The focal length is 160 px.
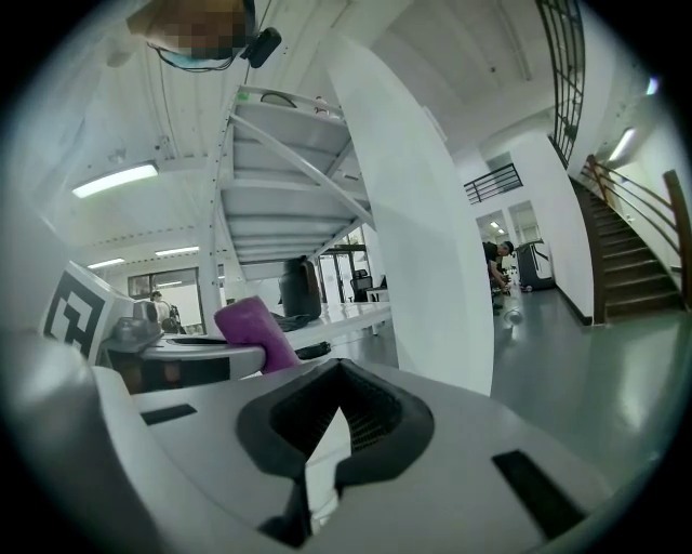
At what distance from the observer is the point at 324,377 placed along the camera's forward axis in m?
0.09

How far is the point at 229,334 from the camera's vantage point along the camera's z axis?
0.14 meters

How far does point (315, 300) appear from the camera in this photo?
55.2 cm

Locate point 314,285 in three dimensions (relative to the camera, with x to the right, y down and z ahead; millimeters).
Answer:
(-106, 27, 557)

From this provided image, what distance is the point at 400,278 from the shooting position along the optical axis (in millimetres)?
431

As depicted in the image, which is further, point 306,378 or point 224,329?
point 224,329

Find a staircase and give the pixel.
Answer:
(637, 238)

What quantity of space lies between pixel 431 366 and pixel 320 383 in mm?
400

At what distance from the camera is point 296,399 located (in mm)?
67

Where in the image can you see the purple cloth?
[256, 333]

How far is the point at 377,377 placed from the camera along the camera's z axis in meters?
0.08

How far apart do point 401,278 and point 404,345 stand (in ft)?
0.65

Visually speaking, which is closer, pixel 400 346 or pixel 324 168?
pixel 400 346

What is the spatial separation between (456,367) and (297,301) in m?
0.49

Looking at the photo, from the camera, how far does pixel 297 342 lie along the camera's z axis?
1.223 feet

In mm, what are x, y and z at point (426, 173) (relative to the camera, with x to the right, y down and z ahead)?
(193, -244, 323)

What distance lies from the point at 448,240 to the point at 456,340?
221 millimetres

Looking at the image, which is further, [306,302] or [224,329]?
[306,302]

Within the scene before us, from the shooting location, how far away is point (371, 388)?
0.08m
